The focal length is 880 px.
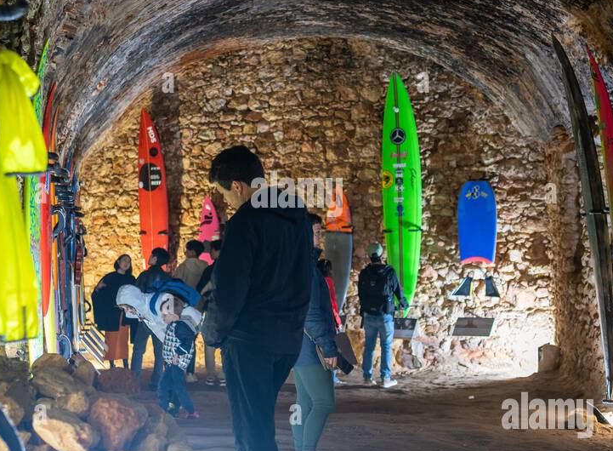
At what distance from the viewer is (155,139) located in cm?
930

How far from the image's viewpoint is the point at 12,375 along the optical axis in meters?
3.10

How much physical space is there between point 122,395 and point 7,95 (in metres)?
2.13

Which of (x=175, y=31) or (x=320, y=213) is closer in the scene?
(x=175, y=31)

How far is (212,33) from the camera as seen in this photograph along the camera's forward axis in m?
8.19

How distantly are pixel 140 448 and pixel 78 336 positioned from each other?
5091mm

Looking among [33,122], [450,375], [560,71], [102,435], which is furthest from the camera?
[450,375]

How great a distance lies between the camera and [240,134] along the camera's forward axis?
9.49 metres

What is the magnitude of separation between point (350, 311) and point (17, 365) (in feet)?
20.2

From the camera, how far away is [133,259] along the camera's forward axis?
9.31 m

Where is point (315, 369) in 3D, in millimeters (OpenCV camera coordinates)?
(36, 612, 3745)

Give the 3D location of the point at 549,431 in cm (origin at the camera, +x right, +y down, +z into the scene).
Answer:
(165, 139, 599)

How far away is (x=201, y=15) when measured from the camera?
732cm

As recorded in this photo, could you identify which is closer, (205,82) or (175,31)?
(175,31)

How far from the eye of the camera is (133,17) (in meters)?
6.06

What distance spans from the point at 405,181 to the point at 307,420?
18.2 ft

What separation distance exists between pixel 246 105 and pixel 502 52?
2.91 meters

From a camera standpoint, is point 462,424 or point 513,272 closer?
point 462,424

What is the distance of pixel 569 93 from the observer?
232 inches

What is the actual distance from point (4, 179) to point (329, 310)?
2.17 m

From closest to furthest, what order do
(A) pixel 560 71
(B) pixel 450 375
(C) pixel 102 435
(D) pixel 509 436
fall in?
1. (C) pixel 102 435
2. (D) pixel 509 436
3. (A) pixel 560 71
4. (B) pixel 450 375

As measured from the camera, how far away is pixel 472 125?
9210 millimetres

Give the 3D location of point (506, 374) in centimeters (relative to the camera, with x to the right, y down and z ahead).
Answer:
(198, 148, 876)
